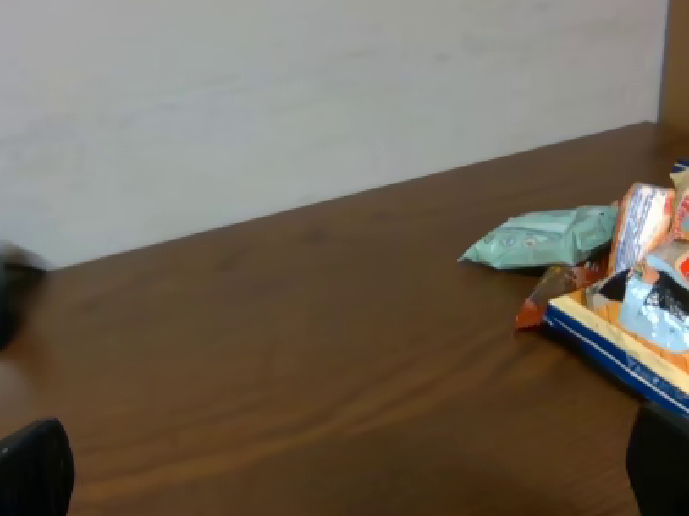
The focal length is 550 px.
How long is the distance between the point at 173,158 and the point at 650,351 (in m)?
0.46

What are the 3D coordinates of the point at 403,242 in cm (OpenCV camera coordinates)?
(5.5, -1.4, 50.9)

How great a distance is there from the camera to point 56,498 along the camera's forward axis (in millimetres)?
89

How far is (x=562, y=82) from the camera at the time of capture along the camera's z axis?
626 millimetres

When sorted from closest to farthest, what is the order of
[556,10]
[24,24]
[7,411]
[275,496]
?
1. [275,496]
2. [7,411]
3. [24,24]
4. [556,10]

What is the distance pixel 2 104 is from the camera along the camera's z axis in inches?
19.62

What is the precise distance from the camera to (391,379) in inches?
13.98

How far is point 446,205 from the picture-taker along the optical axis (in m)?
0.56

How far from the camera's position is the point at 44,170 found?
532mm

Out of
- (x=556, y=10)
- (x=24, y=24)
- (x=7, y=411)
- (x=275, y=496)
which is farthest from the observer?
(x=556, y=10)

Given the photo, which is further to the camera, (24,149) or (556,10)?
(556,10)

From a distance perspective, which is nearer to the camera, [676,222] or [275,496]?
[275,496]

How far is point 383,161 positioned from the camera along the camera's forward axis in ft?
2.02

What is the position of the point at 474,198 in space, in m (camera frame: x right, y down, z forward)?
(0.133, -0.060, 0.562)

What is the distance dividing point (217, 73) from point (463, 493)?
1.428 ft

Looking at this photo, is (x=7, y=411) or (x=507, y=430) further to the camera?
(x=7, y=411)

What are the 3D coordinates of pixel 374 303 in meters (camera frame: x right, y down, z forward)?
(0.024, 0.036, 0.432)

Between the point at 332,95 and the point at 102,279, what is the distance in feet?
0.98

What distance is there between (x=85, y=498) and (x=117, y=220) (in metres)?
0.33

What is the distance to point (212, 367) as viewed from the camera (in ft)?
1.30

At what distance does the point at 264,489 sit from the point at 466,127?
18.17 inches

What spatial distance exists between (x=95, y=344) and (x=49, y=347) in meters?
0.04

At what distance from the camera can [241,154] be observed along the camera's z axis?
57.4 cm
